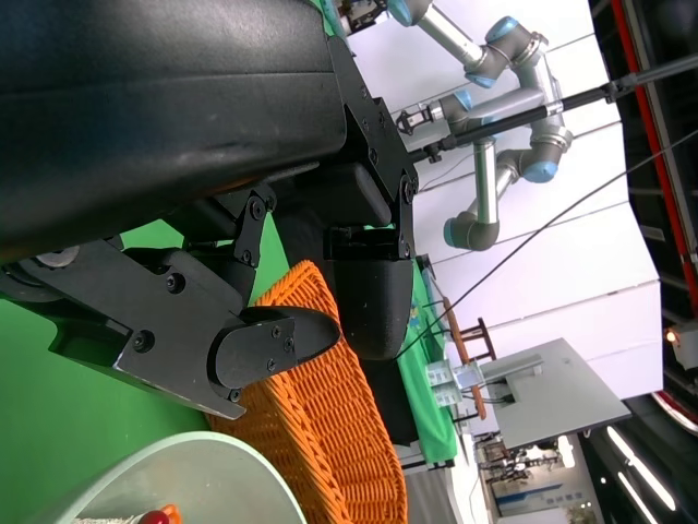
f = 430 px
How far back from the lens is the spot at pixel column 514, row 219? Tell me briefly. 6.7 ft.
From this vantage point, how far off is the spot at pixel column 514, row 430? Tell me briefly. Approximately 4.3 ft.
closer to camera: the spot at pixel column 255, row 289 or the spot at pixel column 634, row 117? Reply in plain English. The spot at pixel column 255, row 289, by the look of it.
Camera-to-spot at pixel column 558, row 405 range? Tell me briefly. 4.3 ft or so.
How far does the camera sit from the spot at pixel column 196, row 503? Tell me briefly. It's about 0.7 ft away.
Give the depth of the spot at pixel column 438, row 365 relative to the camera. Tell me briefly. About 3.3 ft.
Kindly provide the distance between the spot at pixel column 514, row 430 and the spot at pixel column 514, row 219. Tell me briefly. It comes to 3.5 ft.
